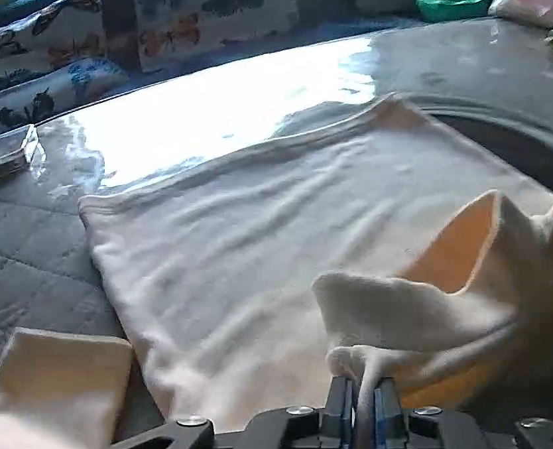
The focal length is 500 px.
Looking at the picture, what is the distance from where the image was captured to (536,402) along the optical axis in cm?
18.7

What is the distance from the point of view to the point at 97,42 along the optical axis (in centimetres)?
158.3

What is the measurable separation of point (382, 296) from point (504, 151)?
0.852 ft

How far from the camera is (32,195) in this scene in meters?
0.39

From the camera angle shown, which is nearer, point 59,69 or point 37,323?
point 37,323

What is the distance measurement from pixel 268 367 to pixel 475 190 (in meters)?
0.19

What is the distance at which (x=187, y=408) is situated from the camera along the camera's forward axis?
7.69 inches

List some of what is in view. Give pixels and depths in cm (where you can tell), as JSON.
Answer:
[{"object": "green bowl", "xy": [448, 2], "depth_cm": 158.0}, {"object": "small clear box", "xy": [8, 148]}, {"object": "quilted grey table", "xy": [28, 268], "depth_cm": 31.3}, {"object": "cushioned bench", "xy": [119, 31], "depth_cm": 164.3}, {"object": "cream sweater", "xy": [280, 228], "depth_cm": 30.6}]

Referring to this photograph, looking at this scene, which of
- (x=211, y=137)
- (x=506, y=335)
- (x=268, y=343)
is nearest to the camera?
(x=506, y=335)

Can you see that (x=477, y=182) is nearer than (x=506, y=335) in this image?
No

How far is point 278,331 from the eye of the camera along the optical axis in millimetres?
238

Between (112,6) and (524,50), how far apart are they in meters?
1.51

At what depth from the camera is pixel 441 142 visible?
371 mm

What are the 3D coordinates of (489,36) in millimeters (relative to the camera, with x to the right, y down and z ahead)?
(282, -267, 601)

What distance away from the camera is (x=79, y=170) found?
410mm

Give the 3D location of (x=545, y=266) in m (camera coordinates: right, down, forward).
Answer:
(0.108, 0.016, 0.178)

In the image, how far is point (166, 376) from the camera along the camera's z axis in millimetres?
213

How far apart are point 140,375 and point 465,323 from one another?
15.6 centimetres
